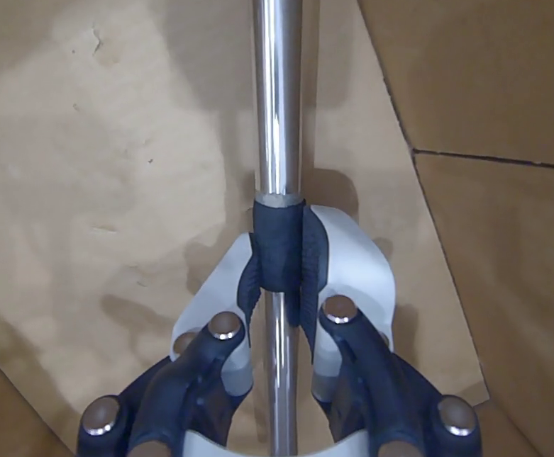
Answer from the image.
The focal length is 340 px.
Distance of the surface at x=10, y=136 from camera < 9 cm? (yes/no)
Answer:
No.
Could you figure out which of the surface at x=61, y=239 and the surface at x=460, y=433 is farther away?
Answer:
The surface at x=61, y=239.
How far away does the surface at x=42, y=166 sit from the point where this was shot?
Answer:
About 15.4 cm.
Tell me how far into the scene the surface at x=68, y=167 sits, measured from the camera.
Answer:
About 15.6 cm.
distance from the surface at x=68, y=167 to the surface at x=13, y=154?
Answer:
About 2.3 cm.
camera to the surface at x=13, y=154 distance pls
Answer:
About 15.1 cm.
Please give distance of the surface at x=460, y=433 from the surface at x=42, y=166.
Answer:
About 17.9 cm.
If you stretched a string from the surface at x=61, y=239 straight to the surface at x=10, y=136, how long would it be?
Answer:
About 5.0 cm.
